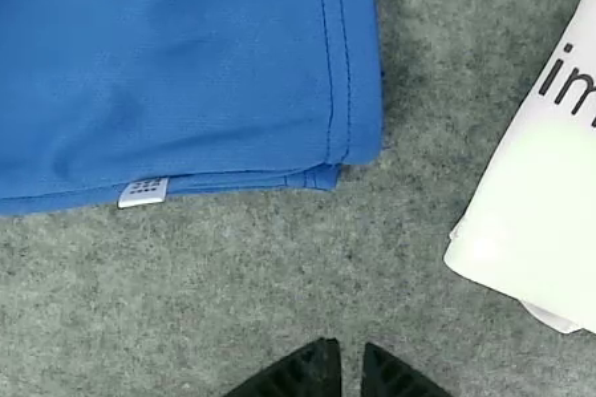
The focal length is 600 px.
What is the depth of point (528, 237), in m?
0.208
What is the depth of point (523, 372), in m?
0.255
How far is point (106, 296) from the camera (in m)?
0.237
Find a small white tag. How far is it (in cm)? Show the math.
Position in the image: (142, 193)
Edges: (121, 195), (167, 189)
Size in pixels = √((167 − 121)² + (195 − 189)²) = 46 px
Physical size ≈ 1.7 cm
Distance = focal length × physical size ÷ size in pixels = 600 × 1.7 ÷ 46 = 22.2 cm
